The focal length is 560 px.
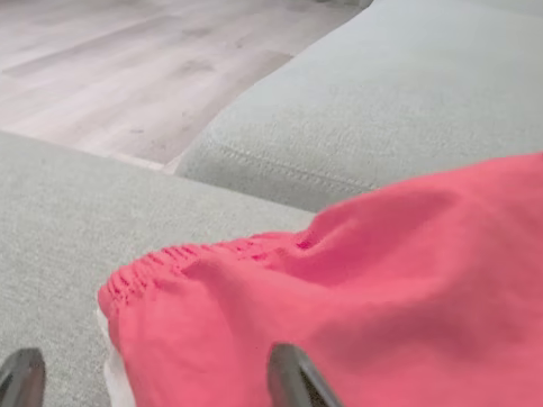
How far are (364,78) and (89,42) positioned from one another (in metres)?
1.67

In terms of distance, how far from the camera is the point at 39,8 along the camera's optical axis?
8.172ft

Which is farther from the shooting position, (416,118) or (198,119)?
(198,119)

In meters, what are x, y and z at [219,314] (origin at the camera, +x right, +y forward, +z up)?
(-0.013, 0.139, -0.028)

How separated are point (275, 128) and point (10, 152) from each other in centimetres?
26.6

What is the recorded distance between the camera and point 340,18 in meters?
3.09

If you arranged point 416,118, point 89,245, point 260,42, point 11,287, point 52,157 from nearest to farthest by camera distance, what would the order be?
point 11,287, point 89,245, point 52,157, point 416,118, point 260,42

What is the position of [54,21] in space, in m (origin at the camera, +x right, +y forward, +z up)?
(-0.881, 2.306, 0.743)

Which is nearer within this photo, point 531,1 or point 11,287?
point 11,287

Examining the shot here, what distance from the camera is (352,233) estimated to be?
0.15 meters

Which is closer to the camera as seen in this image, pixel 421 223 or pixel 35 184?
pixel 421 223

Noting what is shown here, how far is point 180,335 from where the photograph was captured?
5.30 inches

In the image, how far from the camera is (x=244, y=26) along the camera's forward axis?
2.66m

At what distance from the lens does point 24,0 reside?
8.437ft

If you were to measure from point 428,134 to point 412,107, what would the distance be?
55 millimetres

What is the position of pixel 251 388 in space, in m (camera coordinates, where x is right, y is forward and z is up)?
(-0.004, 0.125, -0.042)

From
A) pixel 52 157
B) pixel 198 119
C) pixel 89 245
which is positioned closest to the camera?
pixel 89 245

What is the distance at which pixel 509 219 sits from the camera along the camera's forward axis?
0.15 m

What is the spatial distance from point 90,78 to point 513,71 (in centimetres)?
127.1

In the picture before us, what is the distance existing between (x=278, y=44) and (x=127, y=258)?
89.34 inches

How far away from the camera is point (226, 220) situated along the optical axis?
31.9cm

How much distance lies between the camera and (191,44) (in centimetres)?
225.9

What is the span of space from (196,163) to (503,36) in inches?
26.32
